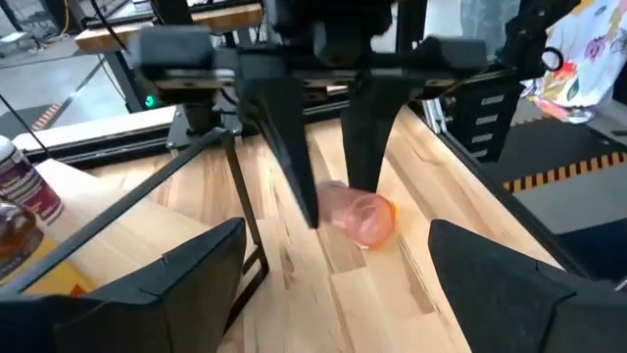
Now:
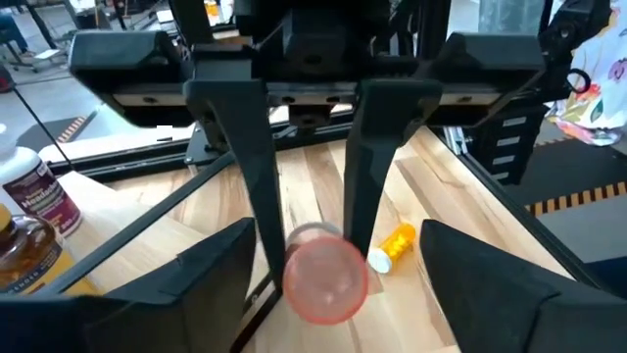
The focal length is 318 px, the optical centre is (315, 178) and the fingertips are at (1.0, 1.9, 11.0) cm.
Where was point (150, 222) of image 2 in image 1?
[131, 203]
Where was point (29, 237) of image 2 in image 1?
[9, 223]
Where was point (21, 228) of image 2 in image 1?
[1, 215]
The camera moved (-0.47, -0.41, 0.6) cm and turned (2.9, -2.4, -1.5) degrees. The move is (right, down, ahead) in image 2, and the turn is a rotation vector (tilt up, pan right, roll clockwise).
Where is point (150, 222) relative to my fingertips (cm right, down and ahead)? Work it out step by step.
Match in image 1: (131, 203)
Lens distortion: small
Without the rotation = (131, 203) rotated by (-2.9, 2.4, 1.5) degrees = (147, 214)
Parallax in y = 214 - 222 = -8 px, too small to triangulate
Depth ≈ 17.6 cm
Right of the camera = (x - centre x) * depth / focal length = (150 - 315) * 17.6 / 318 = -9.1 cm
Down from the camera = (y - centre y) * depth / focal length = (222 - 178) * 17.6 / 318 = 2.4 cm
Offset = (right, down, depth) - fingertips = (-9.1, 2.4, 17.6) - (1.0, 1.9, 11.0) = (-10.1, 0.5, 6.6) cm
Is that point where the fingertips would close? no
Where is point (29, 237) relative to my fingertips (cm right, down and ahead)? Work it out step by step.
Match in image 1: (9, 223)
Lens distortion: small
Without the rotation = (9, 223) rotated by (-2.9, 2.4, 1.5) degrees = (30, 230)
Parallax in y = 230 - 237 = -7 px, too small to triangulate
Depth ≈ 21.6 cm
Right of the camera ≈ -19.7 cm
Down from the camera ≈ 4.1 cm
Offset = (right, down, depth) - fingertips = (-19.7, 4.1, 21.6) - (1.0, 1.9, 11.0) = (-20.7, 2.2, 10.6) cm
Is that point where the fingertips would close? no
